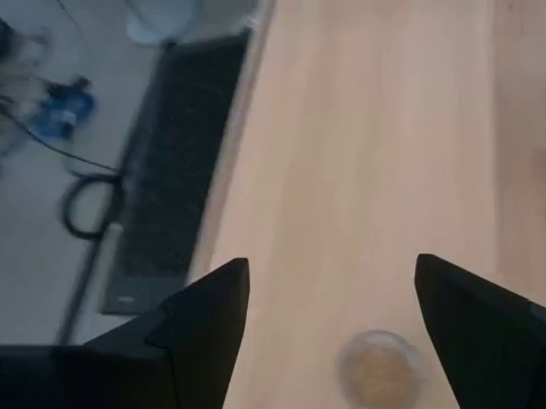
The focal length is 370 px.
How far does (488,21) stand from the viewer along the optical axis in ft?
0.910

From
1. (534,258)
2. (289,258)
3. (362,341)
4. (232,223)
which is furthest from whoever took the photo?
(534,258)

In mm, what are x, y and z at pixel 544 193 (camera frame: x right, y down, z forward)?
(274, -11, 348)

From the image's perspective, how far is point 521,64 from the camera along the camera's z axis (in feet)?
1.343

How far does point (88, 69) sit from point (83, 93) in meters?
0.191

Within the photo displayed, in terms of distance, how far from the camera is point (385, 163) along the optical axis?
0.858ft

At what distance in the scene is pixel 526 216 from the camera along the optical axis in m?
0.346

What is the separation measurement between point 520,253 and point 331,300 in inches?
8.82

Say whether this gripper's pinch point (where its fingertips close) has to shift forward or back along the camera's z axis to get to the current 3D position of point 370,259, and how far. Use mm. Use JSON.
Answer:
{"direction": "forward", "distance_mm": 131}

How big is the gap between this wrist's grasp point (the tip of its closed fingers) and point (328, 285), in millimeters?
139

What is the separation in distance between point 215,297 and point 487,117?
0.249 m

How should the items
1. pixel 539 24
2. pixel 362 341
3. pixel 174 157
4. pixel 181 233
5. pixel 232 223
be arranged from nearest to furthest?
pixel 362 341 < pixel 232 223 < pixel 539 24 < pixel 181 233 < pixel 174 157

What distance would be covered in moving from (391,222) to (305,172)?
7.6cm

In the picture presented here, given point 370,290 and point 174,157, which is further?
point 174,157

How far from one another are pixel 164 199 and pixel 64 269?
101.5 cm

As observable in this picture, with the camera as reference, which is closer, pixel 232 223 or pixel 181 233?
pixel 232 223

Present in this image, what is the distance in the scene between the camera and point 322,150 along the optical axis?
0.283m

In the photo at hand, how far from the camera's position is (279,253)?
262 mm

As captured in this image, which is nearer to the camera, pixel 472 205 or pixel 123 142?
pixel 472 205

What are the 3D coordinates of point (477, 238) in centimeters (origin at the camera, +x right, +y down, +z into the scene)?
(12.8, 2.1, 22.1)

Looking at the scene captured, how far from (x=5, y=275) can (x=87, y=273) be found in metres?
0.405

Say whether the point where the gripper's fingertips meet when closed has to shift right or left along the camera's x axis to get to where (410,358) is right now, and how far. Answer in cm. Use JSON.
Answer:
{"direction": "right", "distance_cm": 6.1}

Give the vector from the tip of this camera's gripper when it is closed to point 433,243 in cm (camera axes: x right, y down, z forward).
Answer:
(8.4, 0.5, 12.0)

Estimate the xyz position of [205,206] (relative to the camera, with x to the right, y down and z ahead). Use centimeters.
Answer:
(-11.6, 0.3, 65.7)

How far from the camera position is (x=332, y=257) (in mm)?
248

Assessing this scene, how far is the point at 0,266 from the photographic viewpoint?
1.591m

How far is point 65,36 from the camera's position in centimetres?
210.6
